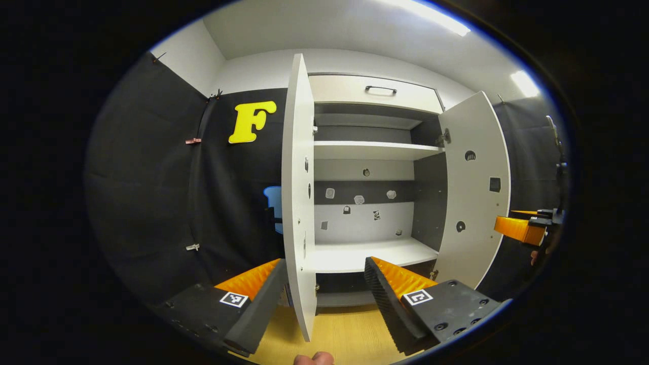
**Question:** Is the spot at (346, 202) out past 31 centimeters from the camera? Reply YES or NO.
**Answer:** YES

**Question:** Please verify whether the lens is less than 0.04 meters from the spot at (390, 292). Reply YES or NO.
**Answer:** NO

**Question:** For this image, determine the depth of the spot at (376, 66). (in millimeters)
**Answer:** I'd estimate 808 millimeters.

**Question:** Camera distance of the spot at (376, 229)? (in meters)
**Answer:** Approximately 0.749 meters.

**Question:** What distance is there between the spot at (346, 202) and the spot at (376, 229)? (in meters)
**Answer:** About 0.220 meters, straight-line.

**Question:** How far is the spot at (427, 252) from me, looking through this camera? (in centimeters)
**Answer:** 49.5 centimeters from the camera.

